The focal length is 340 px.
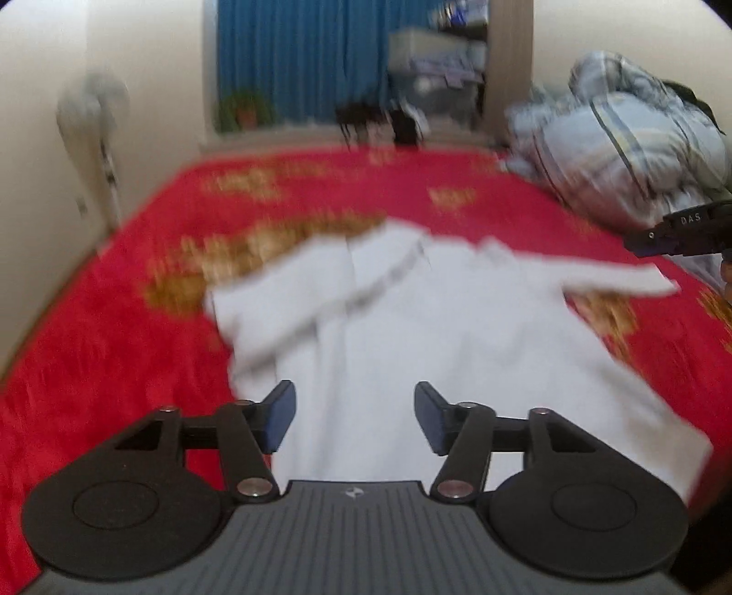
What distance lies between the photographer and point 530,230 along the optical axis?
29.31 inches

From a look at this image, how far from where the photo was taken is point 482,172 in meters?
1.269

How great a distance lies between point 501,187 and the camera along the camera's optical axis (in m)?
1.101

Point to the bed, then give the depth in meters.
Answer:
(115, 348), 0.349 meters

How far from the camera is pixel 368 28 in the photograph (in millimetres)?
2016

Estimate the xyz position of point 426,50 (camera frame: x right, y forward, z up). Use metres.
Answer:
(0.492, 1.875, 1.800)

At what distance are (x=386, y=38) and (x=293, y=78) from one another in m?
0.821

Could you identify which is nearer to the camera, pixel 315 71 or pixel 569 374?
pixel 569 374

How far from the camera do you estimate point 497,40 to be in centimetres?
168.3

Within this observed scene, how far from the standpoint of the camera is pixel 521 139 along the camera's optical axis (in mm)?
1401

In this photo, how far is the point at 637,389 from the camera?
298mm

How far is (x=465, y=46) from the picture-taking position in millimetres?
1892

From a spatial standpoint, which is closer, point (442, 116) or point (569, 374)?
point (569, 374)

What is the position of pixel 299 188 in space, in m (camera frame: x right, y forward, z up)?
(-0.165, 0.936, 0.337)

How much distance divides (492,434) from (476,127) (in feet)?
8.582

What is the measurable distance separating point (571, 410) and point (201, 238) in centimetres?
68.9

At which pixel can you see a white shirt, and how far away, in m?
(412, 330), 0.370 m

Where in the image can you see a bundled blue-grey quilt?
(632, 137)

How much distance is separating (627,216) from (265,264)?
0.987 m

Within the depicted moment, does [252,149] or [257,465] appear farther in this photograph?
[252,149]
